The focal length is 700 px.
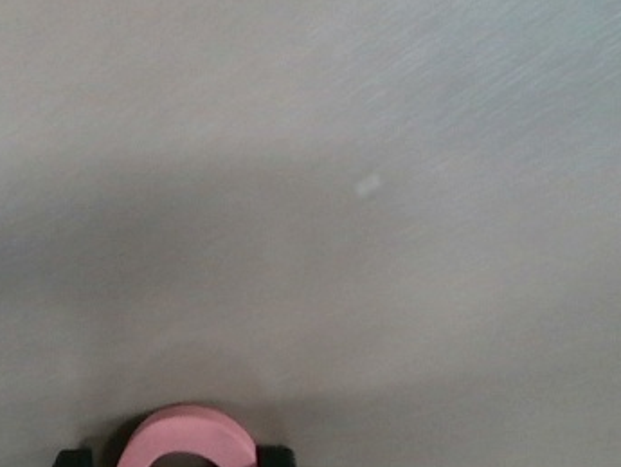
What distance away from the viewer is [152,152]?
0.477ft

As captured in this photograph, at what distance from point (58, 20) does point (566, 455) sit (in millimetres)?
143

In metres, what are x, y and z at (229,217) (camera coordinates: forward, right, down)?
(0.148, -0.017, -0.003)

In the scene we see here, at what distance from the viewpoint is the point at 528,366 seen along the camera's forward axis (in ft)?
0.51

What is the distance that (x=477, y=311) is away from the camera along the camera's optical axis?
0.15 m

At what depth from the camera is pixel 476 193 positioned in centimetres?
14.9

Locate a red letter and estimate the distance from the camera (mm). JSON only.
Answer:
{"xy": [191, 431], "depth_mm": 142}

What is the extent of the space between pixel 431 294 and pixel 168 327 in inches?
2.24

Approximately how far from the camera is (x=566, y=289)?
0.501 feet

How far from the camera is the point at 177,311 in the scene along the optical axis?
5.91 inches

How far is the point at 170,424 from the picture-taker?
0.14m

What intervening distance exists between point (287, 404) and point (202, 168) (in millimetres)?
55

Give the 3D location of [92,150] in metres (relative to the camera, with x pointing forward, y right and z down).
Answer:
(0.145, -0.047, -0.018)

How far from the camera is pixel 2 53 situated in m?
0.14

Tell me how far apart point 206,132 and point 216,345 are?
0.151ft
